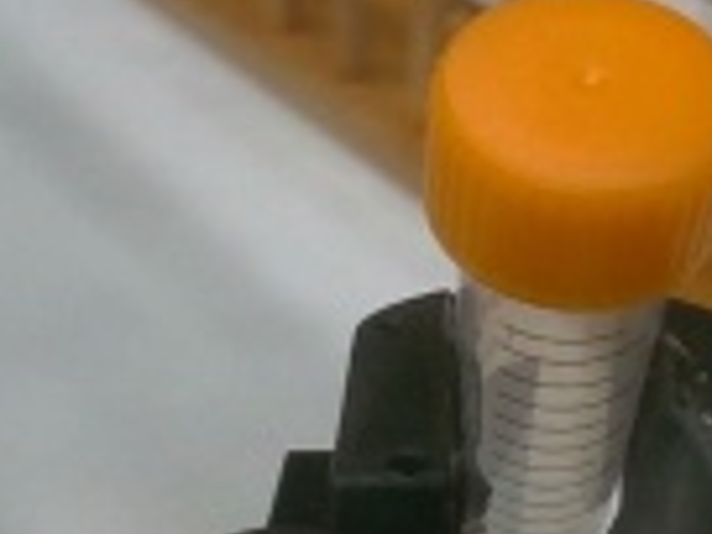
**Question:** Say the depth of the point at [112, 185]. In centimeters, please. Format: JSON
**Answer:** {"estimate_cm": 31.8}

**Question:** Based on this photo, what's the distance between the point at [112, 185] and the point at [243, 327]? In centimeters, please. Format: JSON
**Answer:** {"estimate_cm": 6.5}

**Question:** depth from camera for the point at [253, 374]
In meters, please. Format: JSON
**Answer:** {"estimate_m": 0.270}

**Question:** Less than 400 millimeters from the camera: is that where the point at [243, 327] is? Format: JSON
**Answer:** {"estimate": true}

